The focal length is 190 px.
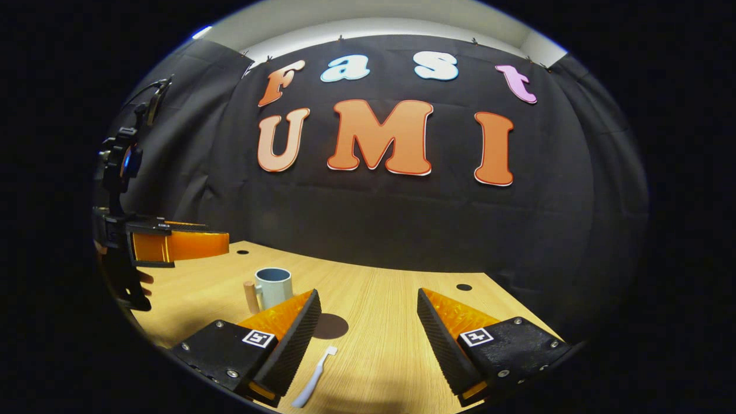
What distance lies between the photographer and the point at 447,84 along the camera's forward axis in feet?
1.623

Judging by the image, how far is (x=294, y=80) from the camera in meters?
0.657

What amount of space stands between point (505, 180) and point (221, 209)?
1.198m

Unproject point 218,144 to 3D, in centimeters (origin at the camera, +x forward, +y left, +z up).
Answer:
(72.7, 80.4, 38.8)

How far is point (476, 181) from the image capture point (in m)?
0.510

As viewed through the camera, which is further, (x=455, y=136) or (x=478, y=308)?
(x=455, y=136)

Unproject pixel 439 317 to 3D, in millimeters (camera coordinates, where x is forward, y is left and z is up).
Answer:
(92, -44, -77)

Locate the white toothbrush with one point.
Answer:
(313, 381)

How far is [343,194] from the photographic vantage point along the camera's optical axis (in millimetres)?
637

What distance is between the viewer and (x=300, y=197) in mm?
687

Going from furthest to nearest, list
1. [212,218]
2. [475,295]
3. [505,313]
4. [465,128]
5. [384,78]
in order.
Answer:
[212,218] → [384,78] → [465,128] → [475,295] → [505,313]

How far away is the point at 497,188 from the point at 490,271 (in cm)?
33.5

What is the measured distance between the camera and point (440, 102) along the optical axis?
51.0 cm

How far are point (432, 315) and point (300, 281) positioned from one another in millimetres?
454

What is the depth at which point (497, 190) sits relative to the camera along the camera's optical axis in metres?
0.493

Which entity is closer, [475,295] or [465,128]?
[475,295]

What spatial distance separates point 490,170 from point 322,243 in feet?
2.136

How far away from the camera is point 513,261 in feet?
1.636
